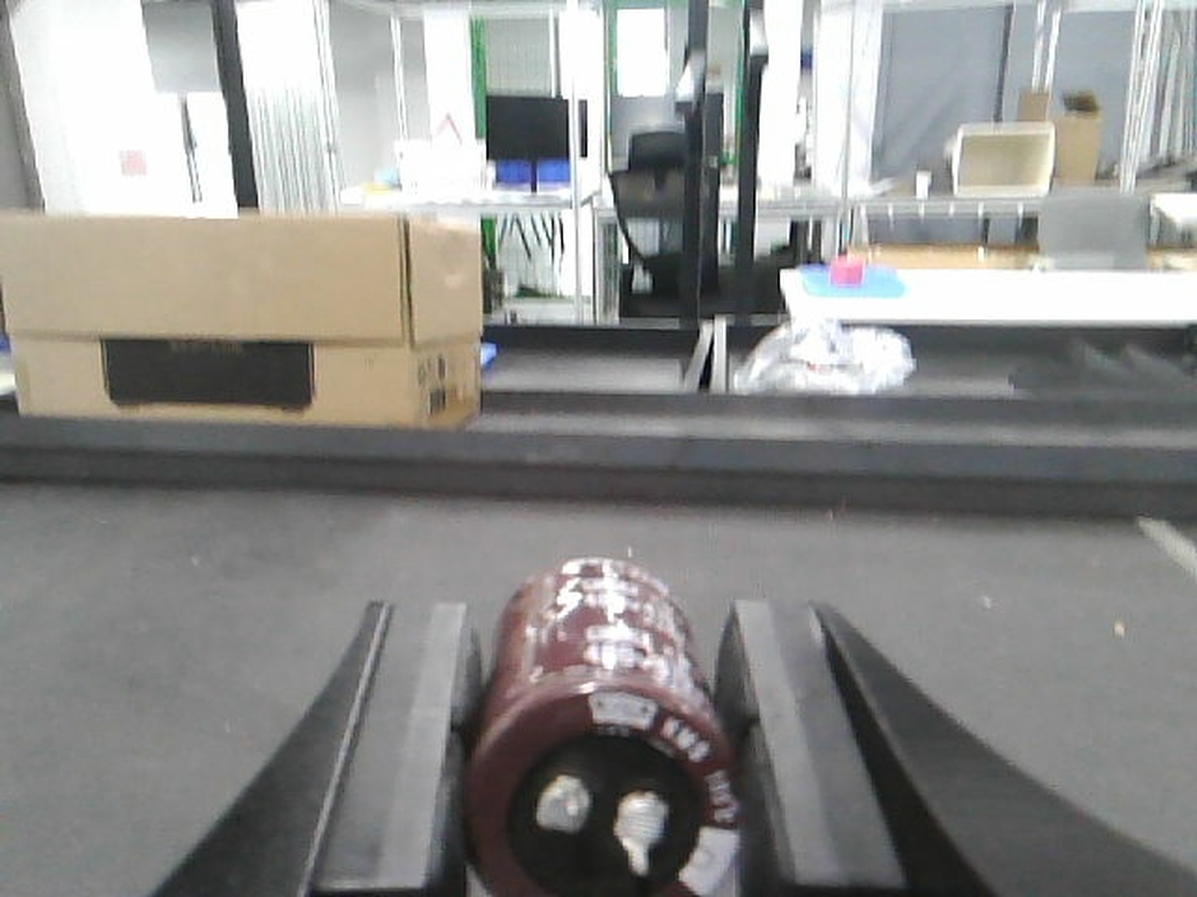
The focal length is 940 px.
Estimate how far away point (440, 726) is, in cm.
9.4
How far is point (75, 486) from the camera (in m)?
1.047
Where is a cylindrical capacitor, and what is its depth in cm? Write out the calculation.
Position in the image: (599, 711)
Opposite edges: (475, 726), (722, 726)
Span in pixels = 722 - 475 = 247 px
True span ≈ 2.7 cm
Depth = focal length · true span / span in pixels = 940 · 2.7 / 247 = 10.3 cm
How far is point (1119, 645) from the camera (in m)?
0.683
